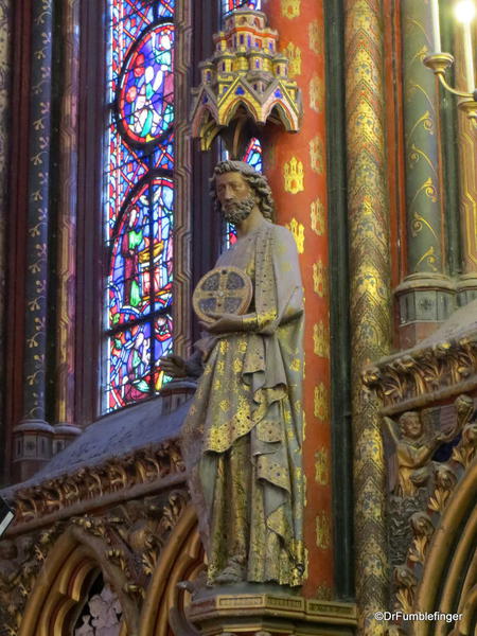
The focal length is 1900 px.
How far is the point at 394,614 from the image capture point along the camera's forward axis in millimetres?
8367

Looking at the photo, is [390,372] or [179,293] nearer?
[390,372]

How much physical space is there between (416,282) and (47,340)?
14.8ft

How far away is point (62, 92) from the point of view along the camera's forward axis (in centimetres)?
1352

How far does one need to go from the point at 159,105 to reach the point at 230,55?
3.90 m

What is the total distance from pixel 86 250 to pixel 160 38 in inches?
61.9

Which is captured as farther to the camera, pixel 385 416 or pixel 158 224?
pixel 158 224

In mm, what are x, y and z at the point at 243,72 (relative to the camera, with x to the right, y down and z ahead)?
(23, -1182, 9148)

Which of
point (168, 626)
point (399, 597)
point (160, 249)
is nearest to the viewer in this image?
point (399, 597)

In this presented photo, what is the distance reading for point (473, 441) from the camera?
8.22m

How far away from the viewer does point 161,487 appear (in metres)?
10.7

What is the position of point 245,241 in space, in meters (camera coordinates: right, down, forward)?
(0.03, -0.35, 8.77)

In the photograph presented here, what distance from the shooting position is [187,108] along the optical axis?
12055 mm

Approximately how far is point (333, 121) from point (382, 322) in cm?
112

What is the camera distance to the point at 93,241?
516 inches

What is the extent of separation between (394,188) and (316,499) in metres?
1.60

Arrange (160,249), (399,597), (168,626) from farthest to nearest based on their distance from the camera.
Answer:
(160,249) > (168,626) > (399,597)

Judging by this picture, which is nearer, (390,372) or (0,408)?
(390,372)

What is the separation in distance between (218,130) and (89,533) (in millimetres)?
2919

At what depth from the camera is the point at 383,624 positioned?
27.4ft

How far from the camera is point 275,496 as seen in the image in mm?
8227

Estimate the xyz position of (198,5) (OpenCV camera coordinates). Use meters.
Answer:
(-0.26, -2.03, 12.37)

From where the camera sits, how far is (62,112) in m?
13.4
